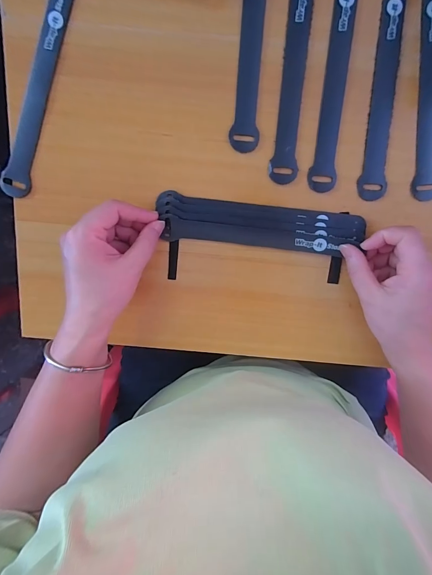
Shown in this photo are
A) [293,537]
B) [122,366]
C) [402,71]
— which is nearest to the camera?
[293,537]

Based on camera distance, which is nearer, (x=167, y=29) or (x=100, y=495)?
(x=100, y=495)

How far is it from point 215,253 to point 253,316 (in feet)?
0.261

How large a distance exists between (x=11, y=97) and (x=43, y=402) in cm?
27.9

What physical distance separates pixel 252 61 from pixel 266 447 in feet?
1.021

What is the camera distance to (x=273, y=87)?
0.844 ft

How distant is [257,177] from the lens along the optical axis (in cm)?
27.9

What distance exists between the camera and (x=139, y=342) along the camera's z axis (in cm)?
32.6

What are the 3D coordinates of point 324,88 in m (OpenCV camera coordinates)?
(0.100, -0.184, 0.254)

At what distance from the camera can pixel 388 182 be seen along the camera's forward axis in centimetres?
26.6

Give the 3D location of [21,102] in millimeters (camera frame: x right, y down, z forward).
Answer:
(-178, -175, 286)

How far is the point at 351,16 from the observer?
238mm

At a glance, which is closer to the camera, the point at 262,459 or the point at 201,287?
the point at 262,459

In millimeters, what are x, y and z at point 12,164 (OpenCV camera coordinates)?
(-191, -121, 298)

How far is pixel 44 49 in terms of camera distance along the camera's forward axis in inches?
10.65

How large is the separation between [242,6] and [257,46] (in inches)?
1.39

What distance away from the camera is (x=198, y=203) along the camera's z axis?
11.32 inches

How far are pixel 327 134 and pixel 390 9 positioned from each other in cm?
11.7

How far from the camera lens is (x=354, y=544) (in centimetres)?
16.3

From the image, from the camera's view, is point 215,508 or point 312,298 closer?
point 215,508

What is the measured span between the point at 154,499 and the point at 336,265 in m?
0.238

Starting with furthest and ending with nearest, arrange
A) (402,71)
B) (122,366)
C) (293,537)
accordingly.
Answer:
(122,366) → (402,71) → (293,537)

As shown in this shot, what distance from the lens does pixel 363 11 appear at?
237 millimetres
